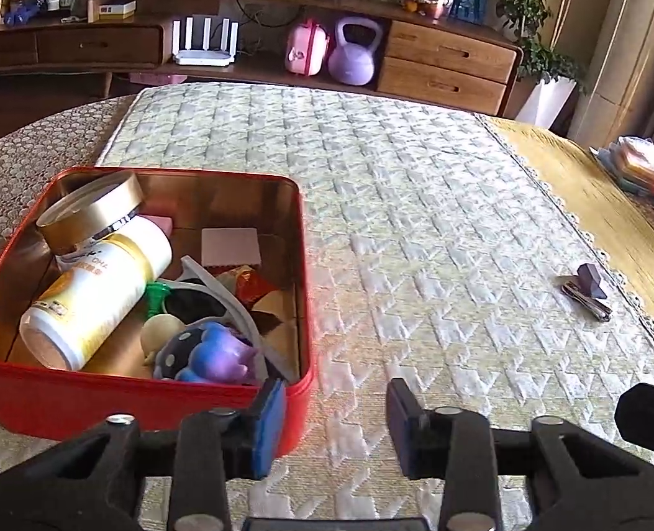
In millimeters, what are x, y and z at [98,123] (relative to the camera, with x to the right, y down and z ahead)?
(-278, -174, 501)

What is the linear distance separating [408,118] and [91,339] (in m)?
0.527

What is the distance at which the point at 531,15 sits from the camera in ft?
5.071

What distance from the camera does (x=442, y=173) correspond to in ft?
1.675

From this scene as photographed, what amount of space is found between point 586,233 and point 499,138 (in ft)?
0.764

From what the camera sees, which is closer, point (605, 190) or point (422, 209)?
point (422, 209)

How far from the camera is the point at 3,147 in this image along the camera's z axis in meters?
0.437

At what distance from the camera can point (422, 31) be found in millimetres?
1514

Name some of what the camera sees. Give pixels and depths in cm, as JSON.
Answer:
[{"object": "pink block", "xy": [229, 246], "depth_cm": 32.7}, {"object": "red tin box", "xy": [135, 401], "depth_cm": 18.7}, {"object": "wooden sideboard", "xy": [228, 44], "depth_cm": 168.3}, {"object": "gold-lidded jar", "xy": [91, 218], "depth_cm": 25.2}, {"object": "purple toy", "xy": [215, 354], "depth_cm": 20.8}, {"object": "metal nail clipper", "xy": [582, 297], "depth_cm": 36.6}]

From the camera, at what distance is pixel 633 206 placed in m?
0.567

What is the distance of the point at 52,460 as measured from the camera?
0.070 m

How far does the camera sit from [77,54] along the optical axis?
1520 mm

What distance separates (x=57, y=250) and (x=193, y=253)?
4.10 inches

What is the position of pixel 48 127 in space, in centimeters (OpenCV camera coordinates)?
(-34.5, -17.4, 48.6)

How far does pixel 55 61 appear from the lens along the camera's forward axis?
1524 mm

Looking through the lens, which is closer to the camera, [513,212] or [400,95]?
[513,212]

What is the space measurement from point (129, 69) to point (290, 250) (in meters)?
1.630
